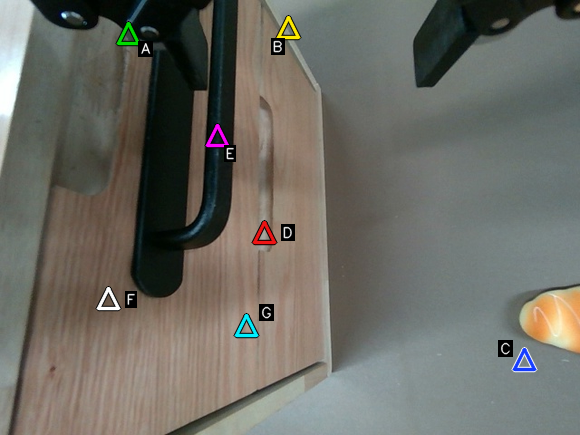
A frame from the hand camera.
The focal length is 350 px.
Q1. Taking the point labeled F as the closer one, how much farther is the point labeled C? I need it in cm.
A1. 17.2 centimeters

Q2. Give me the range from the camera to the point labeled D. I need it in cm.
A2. 25.6 centimeters

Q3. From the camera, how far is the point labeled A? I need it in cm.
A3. 10.4 centimeters

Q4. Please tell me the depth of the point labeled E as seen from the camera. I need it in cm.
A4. 15.1 centimeters

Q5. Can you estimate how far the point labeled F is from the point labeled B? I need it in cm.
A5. 46.7 centimeters

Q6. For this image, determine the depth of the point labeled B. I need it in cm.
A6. 48.8 centimeters

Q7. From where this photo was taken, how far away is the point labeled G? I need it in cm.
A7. 21.7 centimeters

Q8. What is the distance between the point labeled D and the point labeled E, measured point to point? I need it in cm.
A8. 11.6 centimeters

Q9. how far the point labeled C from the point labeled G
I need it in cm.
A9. 25.1 centimeters

